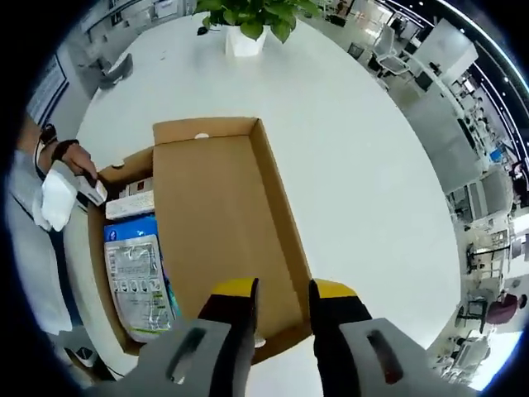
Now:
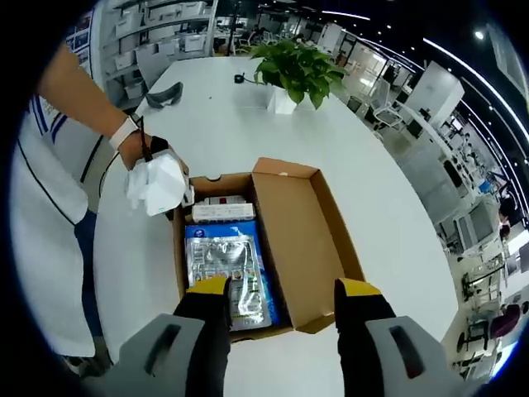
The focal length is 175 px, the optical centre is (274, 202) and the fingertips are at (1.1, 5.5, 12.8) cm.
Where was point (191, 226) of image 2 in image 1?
[108, 226]
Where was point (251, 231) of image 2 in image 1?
[153, 228]
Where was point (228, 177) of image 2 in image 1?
[131, 159]
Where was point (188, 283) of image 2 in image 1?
[111, 294]
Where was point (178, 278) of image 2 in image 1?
[101, 289]
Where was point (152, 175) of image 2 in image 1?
[44, 196]
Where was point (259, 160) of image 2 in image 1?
[157, 128]
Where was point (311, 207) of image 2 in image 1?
[245, 176]
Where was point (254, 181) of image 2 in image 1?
[154, 159]
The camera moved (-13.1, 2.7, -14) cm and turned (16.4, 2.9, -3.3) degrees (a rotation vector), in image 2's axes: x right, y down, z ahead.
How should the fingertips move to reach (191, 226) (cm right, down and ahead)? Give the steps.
Same point in image 1: (108, 226)
Lens distortion: too large to triangulate
Depth by eye: about 29.3 cm
Right of the camera: about -15.3 cm
Down from the camera: about 4.3 cm
From the fingertips = (right, down, depth) - fingertips = (-15.3, 4.3, 29.3) - (1.1, 5.5, 12.8) = (-16.4, -1.2, 16.5) cm
Between the fingers? no
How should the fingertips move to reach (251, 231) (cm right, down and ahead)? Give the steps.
Same point in image 1: (153, 228)
Lens distortion: too large to triangulate
Depth by eye: about 31.1 cm
Right of the camera = (x - centre x) * depth / focal length = (251 - 274) * 31.1 / 175 = -4.1 cm
Down from the camera = (y - centre y) * depth / focal length = (231 - 202) * 31.1 / 175 = 5.2 cm
From the fingertips = (right, down, depth) - fingertips = (-4.1, 5.2, 31.1) - (1.1, 5.5, 12.8) = (-5.2, -0.3, 18.3) cm
Between the fingers? no
